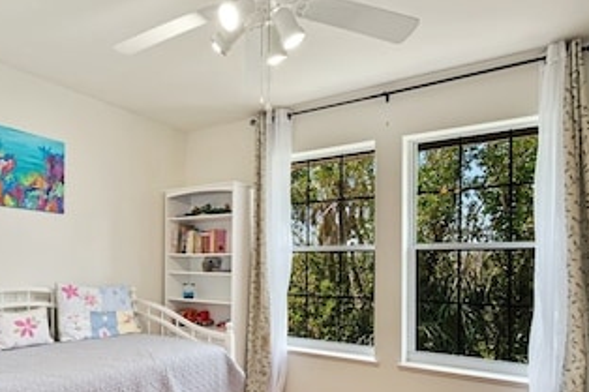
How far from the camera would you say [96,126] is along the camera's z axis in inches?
136

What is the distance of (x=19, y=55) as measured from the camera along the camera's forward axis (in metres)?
2.72

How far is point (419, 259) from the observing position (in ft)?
11.1

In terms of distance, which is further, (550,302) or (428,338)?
(428,338)

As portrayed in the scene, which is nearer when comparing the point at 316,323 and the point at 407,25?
the point at 407,25

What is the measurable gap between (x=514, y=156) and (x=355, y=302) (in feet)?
4.56

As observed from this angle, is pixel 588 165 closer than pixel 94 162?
Yes

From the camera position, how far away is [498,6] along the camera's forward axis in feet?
8.55

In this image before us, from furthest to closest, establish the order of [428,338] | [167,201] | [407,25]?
[167,201] → [428,338] → [407,25]

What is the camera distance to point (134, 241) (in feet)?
12.0

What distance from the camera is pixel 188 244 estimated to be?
3872mm

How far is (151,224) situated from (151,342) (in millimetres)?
1329

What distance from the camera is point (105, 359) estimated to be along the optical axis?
7.32 feet

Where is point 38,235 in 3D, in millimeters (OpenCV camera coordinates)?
(-1773, 266, 2897)

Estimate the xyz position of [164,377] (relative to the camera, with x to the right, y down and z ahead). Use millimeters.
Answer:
(-733, 1021, 2347)

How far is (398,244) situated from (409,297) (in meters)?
0.38

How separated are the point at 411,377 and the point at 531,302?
0.86 meters

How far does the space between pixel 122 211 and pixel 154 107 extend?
0.87 metres

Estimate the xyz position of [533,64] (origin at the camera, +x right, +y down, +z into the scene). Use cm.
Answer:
(133, -71, 315)

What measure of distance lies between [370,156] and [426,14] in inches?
47.3

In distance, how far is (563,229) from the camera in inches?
110

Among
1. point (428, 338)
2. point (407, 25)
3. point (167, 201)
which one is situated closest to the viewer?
point (407, 25)

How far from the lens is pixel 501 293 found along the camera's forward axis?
10.3ft
